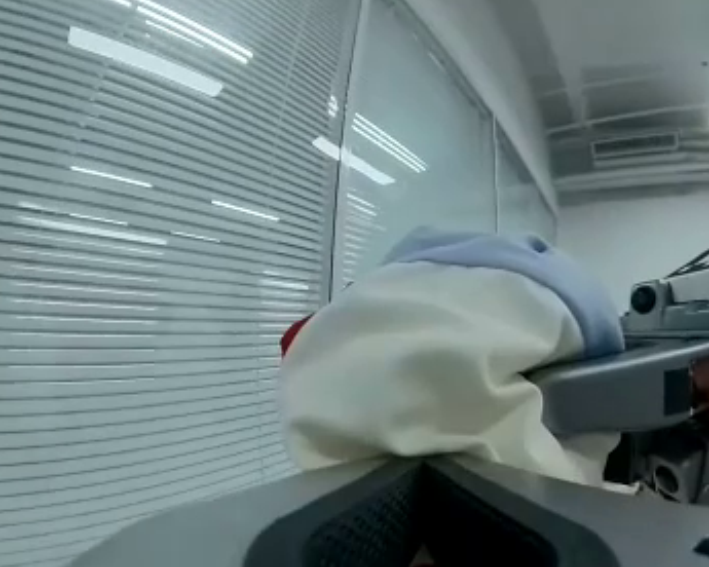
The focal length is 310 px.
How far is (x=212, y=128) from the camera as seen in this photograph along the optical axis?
0.569 m

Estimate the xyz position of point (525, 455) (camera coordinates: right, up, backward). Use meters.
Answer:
(0.055, -0.058, -0.084)

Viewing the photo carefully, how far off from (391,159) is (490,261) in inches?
35.86

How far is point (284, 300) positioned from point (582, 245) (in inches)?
144.24

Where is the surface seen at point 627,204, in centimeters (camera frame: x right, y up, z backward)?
(311.1, 99.7, -269.9)

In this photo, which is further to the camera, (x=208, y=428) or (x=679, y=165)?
(x=679, y=165)

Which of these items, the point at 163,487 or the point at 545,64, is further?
the point at 545,64

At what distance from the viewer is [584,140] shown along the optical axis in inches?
106.82

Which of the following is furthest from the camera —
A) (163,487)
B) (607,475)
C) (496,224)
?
(496,224)

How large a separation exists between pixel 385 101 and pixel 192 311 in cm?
83.6

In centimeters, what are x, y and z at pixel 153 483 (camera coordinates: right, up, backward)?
(-36.2, -33.2, -44.8)

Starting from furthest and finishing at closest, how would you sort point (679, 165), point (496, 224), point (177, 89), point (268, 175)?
point (679, 165) → point (496, 224) → point (268, 175) → point (177, 89)

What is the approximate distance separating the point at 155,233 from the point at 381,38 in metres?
0.967

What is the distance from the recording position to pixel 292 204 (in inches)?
27.27

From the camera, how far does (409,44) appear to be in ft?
3.449

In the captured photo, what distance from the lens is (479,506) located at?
6.3 cm

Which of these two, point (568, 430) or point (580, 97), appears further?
point (580, 97)

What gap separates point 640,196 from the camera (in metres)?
2.608

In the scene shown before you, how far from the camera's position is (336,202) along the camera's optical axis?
77.6cm

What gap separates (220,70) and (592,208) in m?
3.931

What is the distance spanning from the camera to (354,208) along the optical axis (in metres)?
0.822

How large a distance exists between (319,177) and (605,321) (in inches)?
28.43

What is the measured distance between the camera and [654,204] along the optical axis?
248.8 cm
